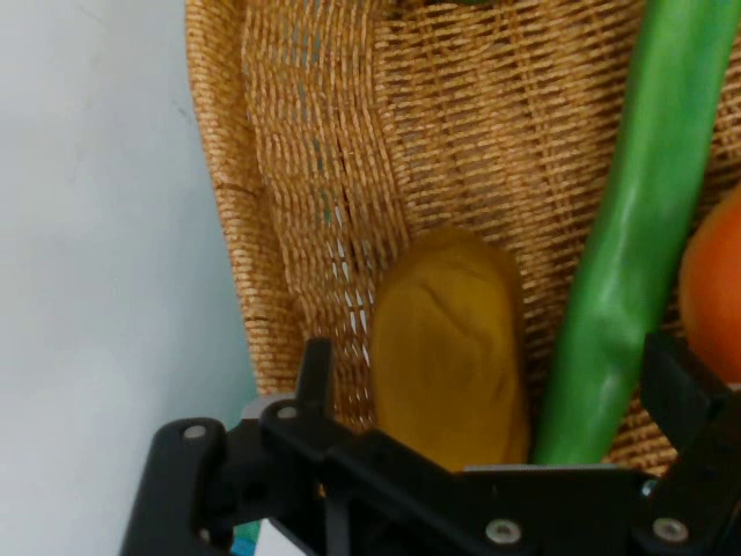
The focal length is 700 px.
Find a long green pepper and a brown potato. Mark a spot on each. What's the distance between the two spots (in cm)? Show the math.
Long green pepper: at (632, 265), depth: about 22.8 cm
Brown potato: at (452, 348), depth: about 21.7 cm
Gap across the image: about 6.5 cm
Depth gap = 22.8 - 21.7 = 1.1 cm
Straight-line distance = sqrt(gap across the image^2 + depth gap^2) = sqrt(6.5^2 + 1.1^2) = 6.6 cm
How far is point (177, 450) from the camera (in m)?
0.125
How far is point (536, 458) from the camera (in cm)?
23.6
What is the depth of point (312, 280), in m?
0.257
